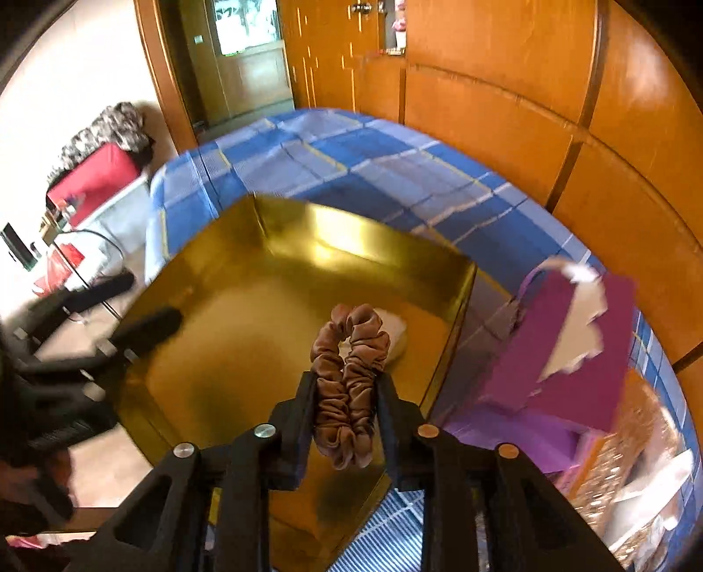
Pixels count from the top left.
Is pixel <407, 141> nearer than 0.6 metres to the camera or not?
Yes.
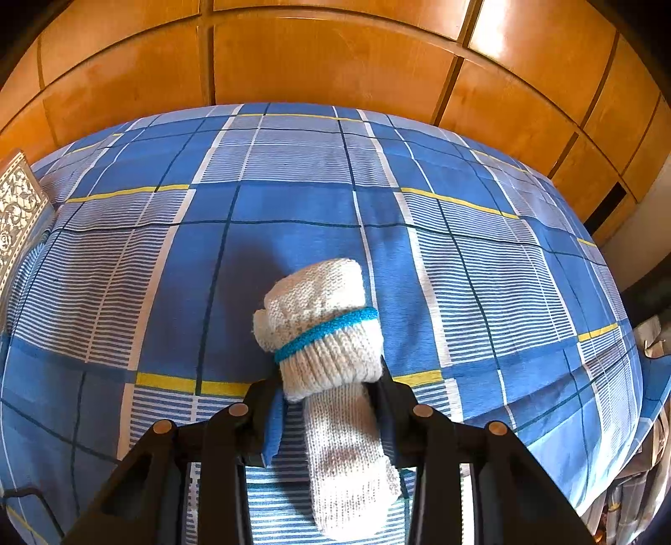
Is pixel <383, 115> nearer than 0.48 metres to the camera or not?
Yes.
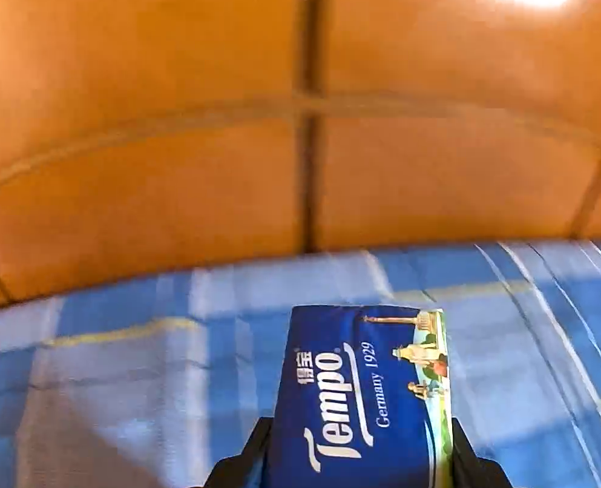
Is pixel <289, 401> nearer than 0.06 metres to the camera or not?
No.
